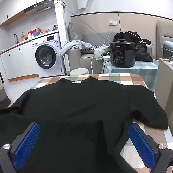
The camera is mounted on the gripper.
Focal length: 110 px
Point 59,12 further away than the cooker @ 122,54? yes
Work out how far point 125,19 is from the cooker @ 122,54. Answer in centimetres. around 196.3 cm
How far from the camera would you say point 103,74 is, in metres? around 0.670 m
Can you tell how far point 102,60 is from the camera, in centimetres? around 171.2 cm
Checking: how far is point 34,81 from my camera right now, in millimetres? around 2258 mm
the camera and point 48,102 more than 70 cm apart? no
